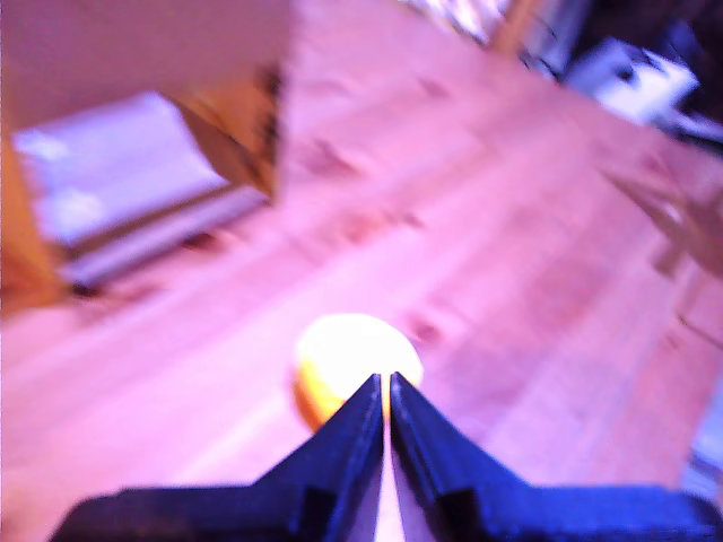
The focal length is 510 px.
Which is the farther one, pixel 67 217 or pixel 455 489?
pixel 67 217

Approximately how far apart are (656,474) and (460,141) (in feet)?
1.021

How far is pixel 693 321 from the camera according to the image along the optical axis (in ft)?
1.152

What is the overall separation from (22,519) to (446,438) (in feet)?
0.655

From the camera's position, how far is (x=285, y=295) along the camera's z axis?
30.6 cm

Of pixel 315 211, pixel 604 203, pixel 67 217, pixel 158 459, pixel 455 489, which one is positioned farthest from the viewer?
pixel 604 203

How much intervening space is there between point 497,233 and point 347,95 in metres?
0.214

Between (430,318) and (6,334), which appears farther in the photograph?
(430,318)

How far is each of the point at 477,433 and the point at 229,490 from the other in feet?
0.751

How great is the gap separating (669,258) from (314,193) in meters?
0.278

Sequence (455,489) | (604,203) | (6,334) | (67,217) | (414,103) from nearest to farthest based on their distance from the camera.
(455,489), (6,334), (67,217), (604,203), (414,103)

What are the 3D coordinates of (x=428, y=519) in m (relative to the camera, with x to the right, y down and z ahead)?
(0.010, 0.037, 0.078)

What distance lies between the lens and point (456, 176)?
0.428m

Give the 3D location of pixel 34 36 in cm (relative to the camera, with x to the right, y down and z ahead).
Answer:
(-12.7, -9.2, 19.6)

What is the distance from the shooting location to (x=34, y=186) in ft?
0.762

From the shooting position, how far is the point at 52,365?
250 mm

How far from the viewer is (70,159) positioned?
33.6cm

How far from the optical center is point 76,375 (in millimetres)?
249

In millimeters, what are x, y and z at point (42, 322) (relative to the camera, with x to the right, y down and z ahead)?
(-167, 24, 266)

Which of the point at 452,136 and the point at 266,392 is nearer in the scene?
the point at 266,392

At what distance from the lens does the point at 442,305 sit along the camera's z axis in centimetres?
32.2

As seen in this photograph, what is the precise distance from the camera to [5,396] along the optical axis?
0.773ft

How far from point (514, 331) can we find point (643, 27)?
208.5 cm
